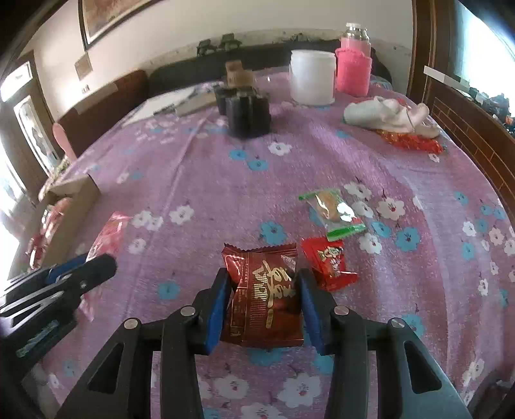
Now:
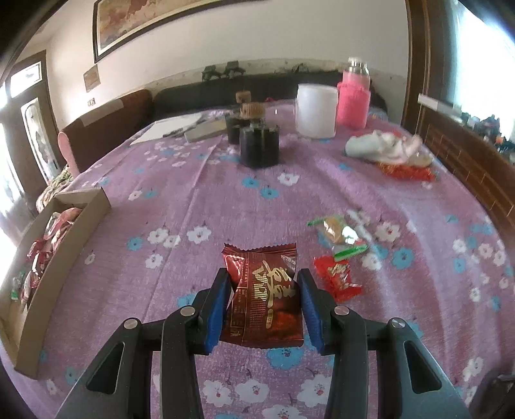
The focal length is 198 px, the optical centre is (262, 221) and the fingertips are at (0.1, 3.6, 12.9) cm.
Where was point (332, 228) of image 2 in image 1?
[326, 204]
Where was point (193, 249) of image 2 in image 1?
[175, 230]
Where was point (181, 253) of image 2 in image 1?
[163, 236]
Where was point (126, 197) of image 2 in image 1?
[114, 181]
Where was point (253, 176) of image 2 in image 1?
[241, 147]
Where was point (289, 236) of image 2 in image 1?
[277, 213]
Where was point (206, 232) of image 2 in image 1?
[189, 212]
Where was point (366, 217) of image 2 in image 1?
[367, 190]
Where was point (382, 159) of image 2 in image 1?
[385, 127]
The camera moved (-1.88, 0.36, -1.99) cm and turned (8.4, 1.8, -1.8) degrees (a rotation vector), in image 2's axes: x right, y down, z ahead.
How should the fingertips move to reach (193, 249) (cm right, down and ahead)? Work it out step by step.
Match in image 1: (175, 230)
Lens distortion: too large to triangulate
Depth ≈ 18.4 cm
Right of the camera ≈ -6.7 cm
Down from the camera ≈ 2.7 cm
From the fingertips = (right, down, depth) − fingertips = (-6.7, 2.7, 18.4) − (0.1, 3.6, 12.9) = (-6.8, -0.9, 5.5) cm
Is that point where the fingertips would close? no
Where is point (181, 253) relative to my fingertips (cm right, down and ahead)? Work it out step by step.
Match in image 1: (163, 236)
Lens distortion: too large to triangulate
Depth ≈ 18.0 cm
Right of the camera ≈ -7.9 cm
Down from the camera ≈ 3.2 cm
From the fingertips = (right, down, depth) − fingertips = (-7.9, 3.2, 18.0) − (0.1, 3.6, 12.9) = (-8.0, -0.4, 5.1) cm
Is that point where the fingertips would close? no
